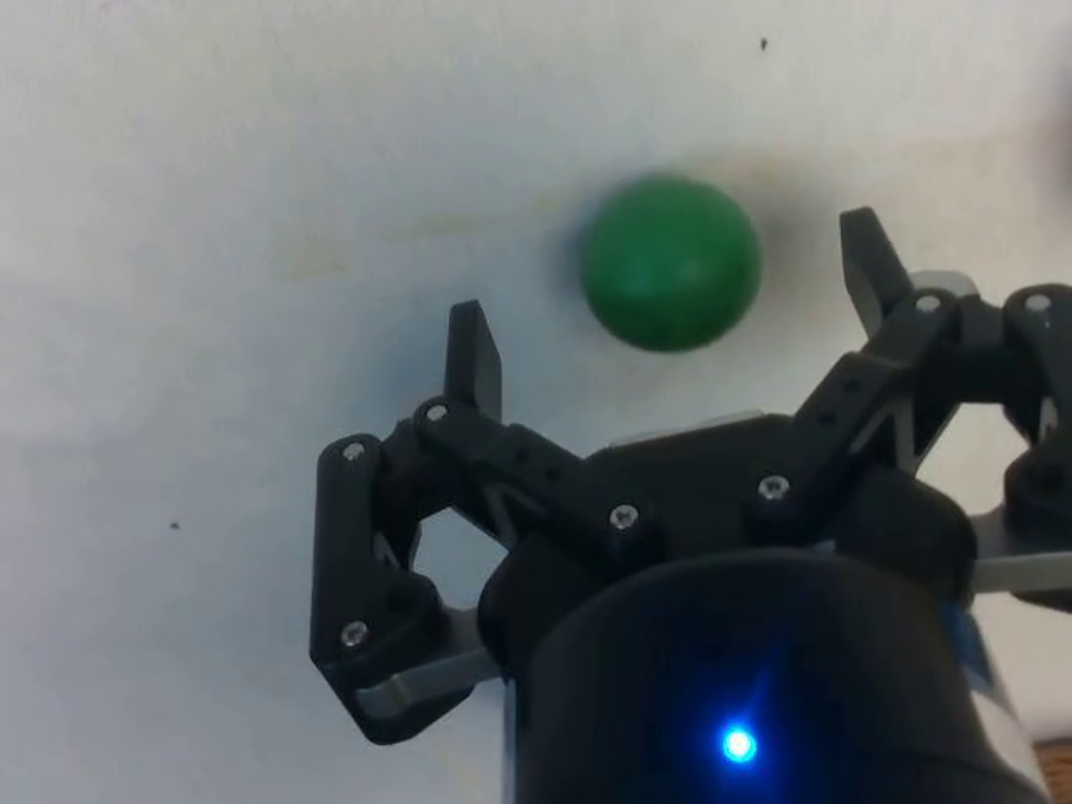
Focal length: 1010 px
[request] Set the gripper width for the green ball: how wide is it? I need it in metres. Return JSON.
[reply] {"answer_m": 0.042}
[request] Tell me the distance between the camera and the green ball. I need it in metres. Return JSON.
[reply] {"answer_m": 0.233}
